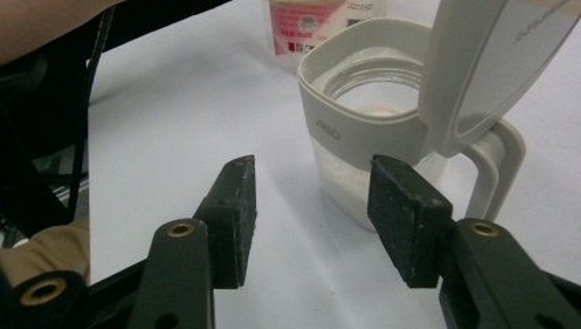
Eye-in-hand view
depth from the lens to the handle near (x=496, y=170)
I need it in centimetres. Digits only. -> 12.1
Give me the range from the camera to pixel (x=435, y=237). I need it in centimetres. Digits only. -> 7.3
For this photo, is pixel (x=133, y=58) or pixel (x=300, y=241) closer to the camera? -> pixel (x=300, y=241)
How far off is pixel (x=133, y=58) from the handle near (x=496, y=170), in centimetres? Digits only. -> 48.1
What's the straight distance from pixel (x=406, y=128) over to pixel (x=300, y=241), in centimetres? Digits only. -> 11.4
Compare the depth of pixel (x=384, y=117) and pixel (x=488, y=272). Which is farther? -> pixel (x=384, y=117)
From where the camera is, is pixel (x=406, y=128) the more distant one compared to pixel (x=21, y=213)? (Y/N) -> N.
